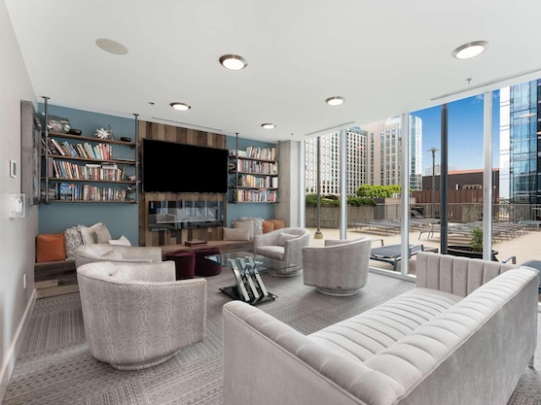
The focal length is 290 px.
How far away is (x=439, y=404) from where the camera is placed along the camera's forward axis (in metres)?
0.89

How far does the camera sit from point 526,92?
138 inches

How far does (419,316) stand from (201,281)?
5.47ft

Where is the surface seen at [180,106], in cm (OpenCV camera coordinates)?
(-136, -147, 444)

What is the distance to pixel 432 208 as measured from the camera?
4.45m

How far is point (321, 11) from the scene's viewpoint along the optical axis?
6.99ft

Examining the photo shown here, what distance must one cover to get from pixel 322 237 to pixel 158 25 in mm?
5588

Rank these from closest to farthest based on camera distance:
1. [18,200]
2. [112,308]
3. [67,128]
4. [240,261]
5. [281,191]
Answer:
[112,308], [18,200], [240,261], [67,128], [281,191]

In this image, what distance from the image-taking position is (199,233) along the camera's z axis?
6.02 m

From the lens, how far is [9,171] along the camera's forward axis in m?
2.32

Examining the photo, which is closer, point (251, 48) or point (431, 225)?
point (251, 48)

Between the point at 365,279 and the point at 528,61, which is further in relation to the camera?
the point at 365,279

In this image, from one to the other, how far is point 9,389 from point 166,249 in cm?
319

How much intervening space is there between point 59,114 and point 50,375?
3.96m

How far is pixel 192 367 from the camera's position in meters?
2.23

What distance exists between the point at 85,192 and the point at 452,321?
16.8 ft

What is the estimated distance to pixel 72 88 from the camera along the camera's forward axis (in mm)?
3855

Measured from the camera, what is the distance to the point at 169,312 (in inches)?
85.4

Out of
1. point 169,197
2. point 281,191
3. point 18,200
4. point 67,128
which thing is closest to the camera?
point 18,200

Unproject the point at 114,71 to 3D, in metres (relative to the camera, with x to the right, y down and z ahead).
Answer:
(-1.73, -1.46, 3.28)

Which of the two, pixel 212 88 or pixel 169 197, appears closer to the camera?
pixel 212 88

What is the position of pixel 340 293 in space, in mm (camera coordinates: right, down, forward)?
(925, 1207, 3728)

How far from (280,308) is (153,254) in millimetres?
1686
